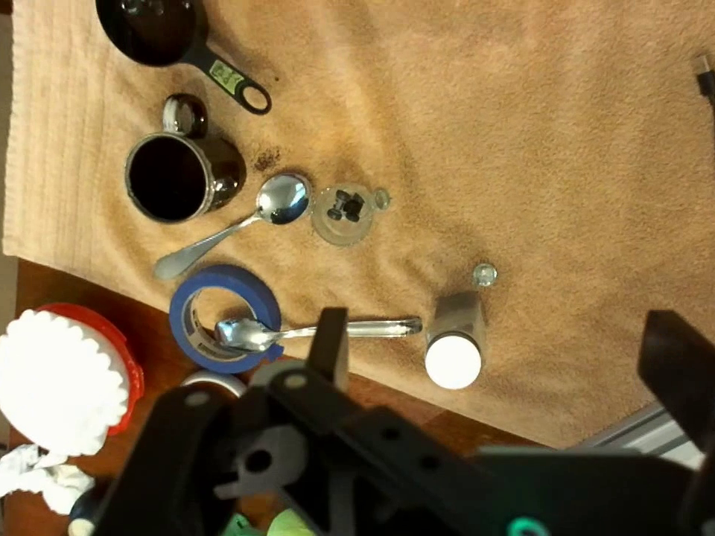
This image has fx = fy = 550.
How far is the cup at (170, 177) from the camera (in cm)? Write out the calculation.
Actual span ≈ 9.8 cm
Endpoints: (125, 177), (244, 177)
Span in the image = 244 - 125 = 119 px
Depth = focal length × actual span / span in the image = 550 × 9.8 / 119 = 45.3 cm
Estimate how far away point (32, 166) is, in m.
0.56
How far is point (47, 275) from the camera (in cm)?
59.5
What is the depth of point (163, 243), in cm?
55.0
